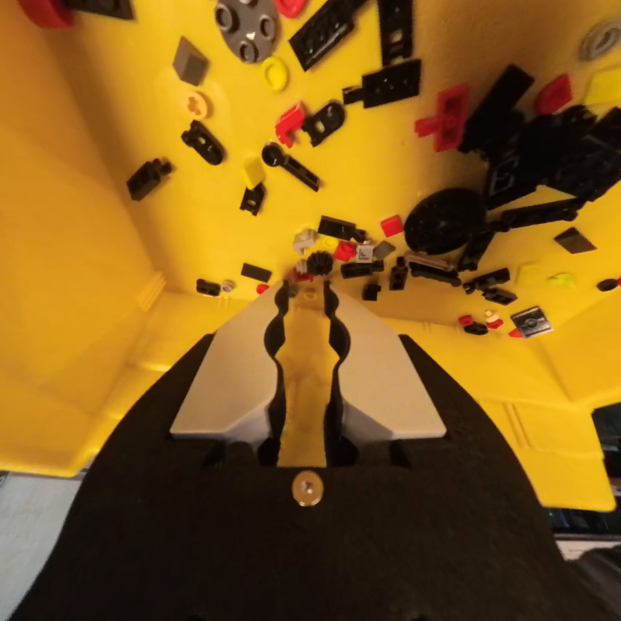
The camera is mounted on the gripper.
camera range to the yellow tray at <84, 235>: 9.9 centimeters
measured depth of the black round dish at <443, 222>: 11.3 centimeters
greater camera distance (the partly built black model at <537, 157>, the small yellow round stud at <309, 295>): the small yellow round stud
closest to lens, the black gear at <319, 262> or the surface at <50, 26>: the surface at <50, 26>
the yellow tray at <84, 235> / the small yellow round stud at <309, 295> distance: 10.9 centimeters
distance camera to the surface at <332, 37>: 6.9 centimeters
